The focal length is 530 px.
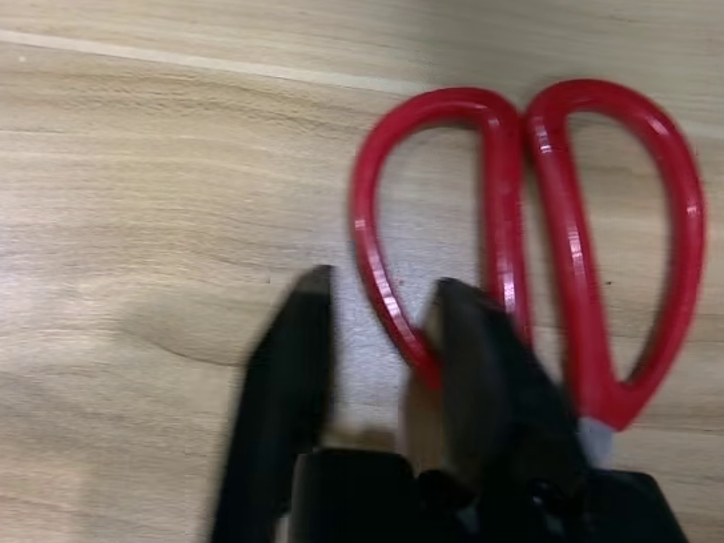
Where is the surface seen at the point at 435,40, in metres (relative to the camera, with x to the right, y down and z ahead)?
(0.018, -0.057, 0.130)

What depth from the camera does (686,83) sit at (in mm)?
129

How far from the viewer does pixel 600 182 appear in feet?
0.417

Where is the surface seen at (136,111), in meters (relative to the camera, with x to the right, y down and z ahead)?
(-0.055, -0.039, 0.126)

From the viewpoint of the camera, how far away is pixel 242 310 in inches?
4.76

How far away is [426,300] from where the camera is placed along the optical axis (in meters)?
0.119

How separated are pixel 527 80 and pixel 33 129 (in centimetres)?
12.1

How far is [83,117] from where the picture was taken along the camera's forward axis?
0.413ft

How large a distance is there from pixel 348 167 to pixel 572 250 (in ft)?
0.177

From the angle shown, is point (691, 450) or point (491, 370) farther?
point (691, 450)

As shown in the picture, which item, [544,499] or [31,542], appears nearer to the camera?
[544,499]

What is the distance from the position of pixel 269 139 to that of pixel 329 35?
0.031 meters

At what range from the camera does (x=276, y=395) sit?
8.2 cm

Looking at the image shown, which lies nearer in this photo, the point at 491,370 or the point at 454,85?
the point at 491,370

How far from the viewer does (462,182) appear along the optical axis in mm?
125

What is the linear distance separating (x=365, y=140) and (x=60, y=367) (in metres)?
0.087

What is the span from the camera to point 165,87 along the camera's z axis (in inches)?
5.00

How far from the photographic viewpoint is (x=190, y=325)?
4.74 inches

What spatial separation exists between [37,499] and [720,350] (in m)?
0.157

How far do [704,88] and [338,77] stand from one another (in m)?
0.090

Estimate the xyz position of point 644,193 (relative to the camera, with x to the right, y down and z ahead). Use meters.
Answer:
(0.068, -0.019, 0.127)
